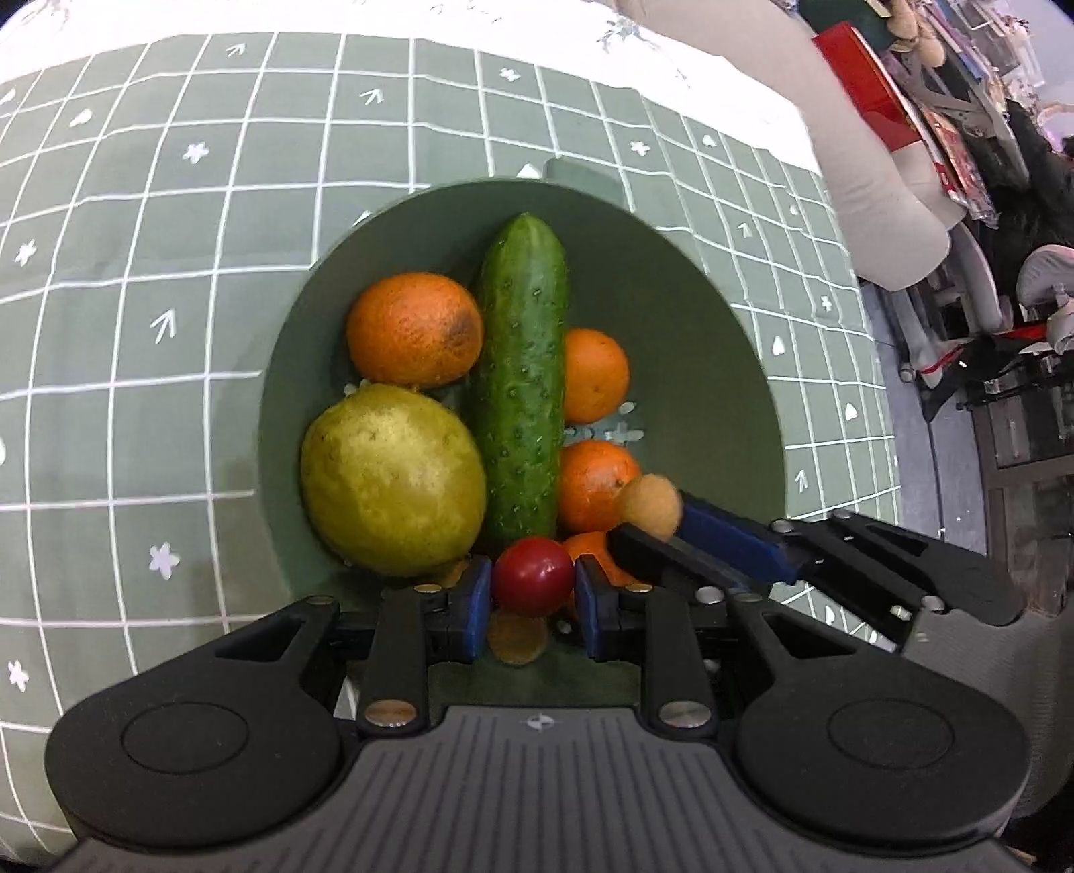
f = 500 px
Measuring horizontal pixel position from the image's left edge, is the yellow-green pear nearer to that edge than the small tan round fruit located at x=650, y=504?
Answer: yes
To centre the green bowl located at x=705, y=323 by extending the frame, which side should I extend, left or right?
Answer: right
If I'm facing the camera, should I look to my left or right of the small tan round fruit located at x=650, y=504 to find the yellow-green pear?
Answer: right
